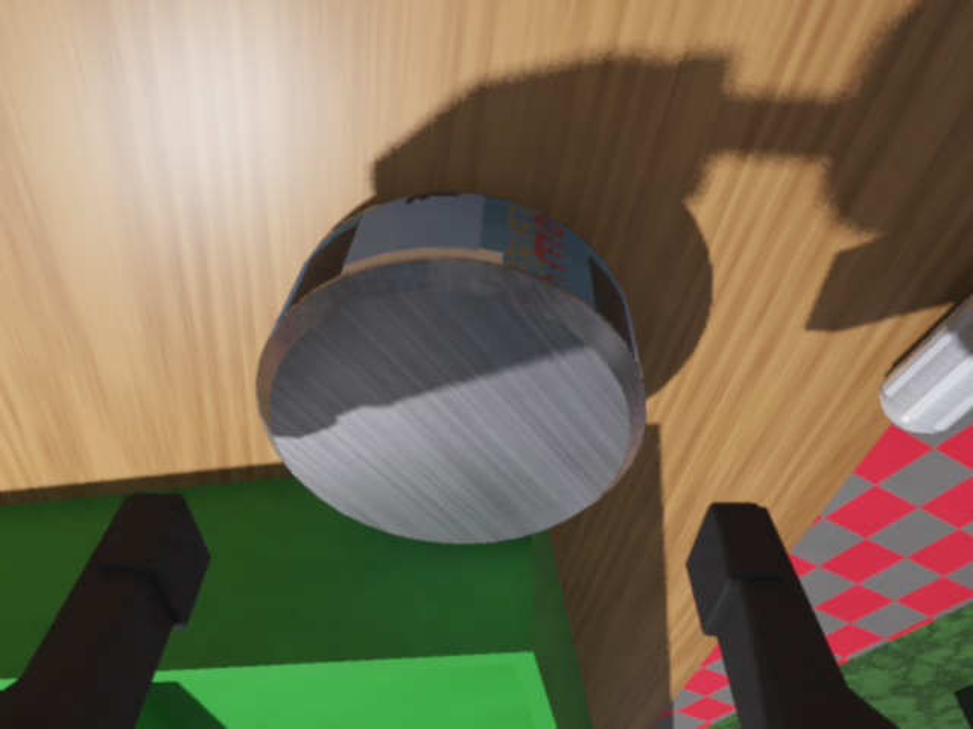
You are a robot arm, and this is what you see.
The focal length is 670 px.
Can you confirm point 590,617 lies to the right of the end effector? yes
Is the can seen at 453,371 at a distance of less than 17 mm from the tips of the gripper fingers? no
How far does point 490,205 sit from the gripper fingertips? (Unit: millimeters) Looks like 65 mm.
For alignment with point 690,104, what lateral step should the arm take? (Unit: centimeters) My estimate is 4.7 cm to the right.
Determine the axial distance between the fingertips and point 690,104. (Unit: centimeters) 5.8 cm.
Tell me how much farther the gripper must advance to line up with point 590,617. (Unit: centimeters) 5.5 cm in the pointing direction.
